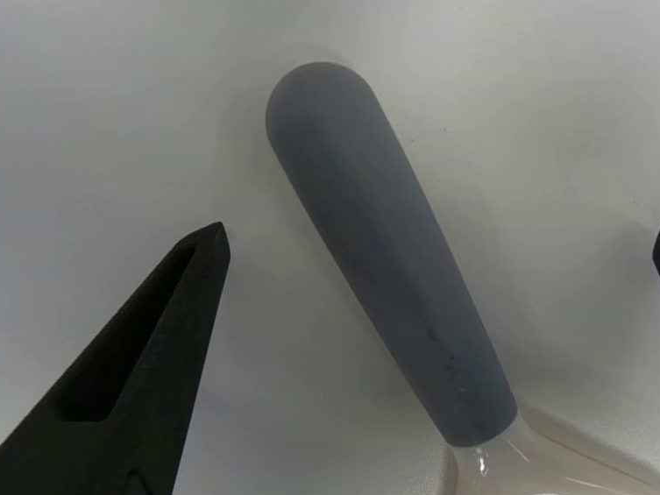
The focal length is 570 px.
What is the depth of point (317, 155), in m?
0.12
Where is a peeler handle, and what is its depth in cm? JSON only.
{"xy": [330, 130], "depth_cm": 11.4}
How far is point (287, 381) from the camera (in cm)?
13.5
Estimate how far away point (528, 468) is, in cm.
13.9
